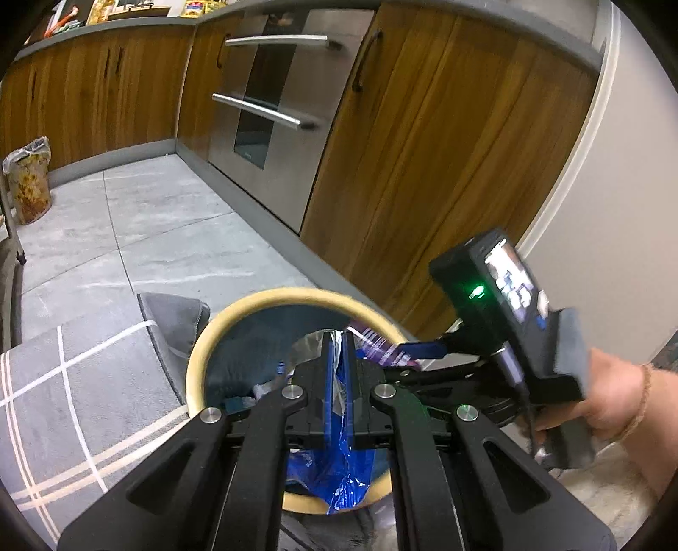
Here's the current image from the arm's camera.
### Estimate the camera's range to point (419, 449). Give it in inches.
2.1 in

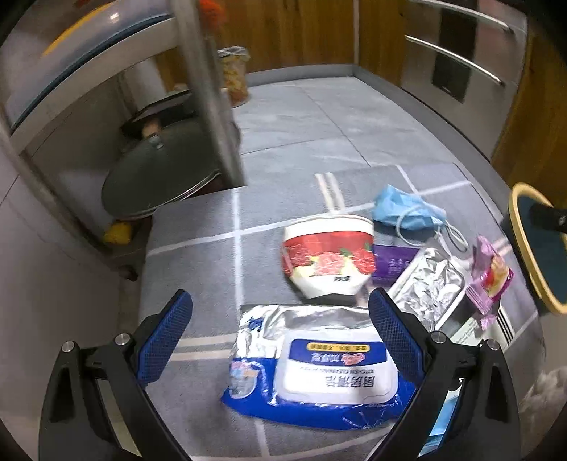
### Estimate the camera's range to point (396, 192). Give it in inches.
9.4 in

